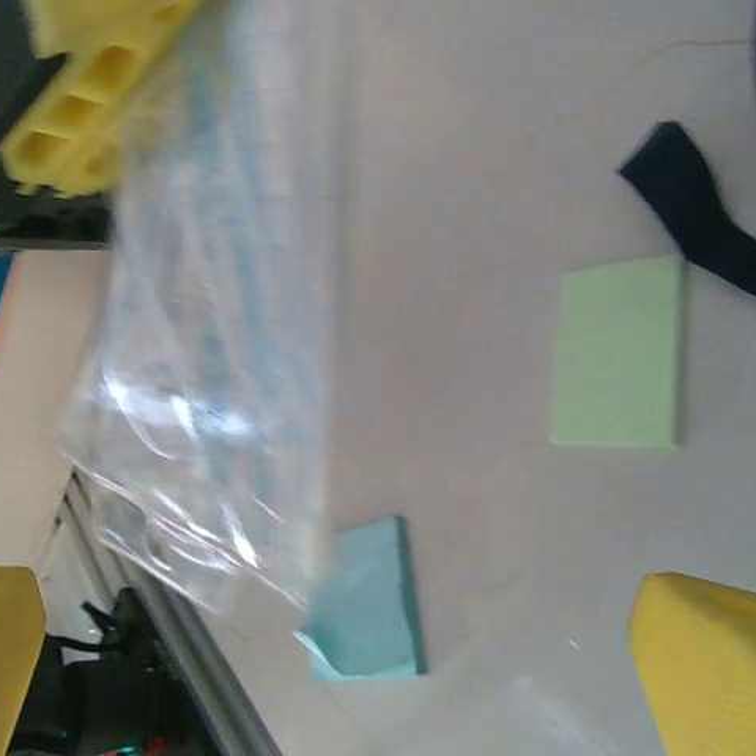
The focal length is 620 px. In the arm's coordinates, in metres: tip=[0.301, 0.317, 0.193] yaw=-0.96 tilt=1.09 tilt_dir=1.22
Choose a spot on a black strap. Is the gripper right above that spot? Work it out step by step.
Black strap: at (701, 213)
Where the gripper would land: (727, 600)
Offset right in the image ≈ 0.022 m, after correcting for the viewing angle (in raw pixels, the point is left of the landing spot)
Offset up in the image ≈ 0.135 m
Image right, in the arm's axes = (cos(yaw), sin(yaw)) = (cos(-0.96), sin(-0.96)) = (0.574, -0.819)
Image up, in the arm's axes = (-sin(yaw), cos(yaw)) = (0.819, 0.574)
Move = offset right × image right + offset up × image up = 0.022 × (0.574, -0.819) + 0.135 × (0.819, 0.574) = (0.123, 0.059) m
Goal = tip + move = (0.301, 0.317) + (0.123, 0.059) = (0.424, 0.376) m
Length of the move = √(0.123² + 0.059²) = 0.136 m
Lined up (within 0.02 m)? 0.136 ≥ 0.02, so no
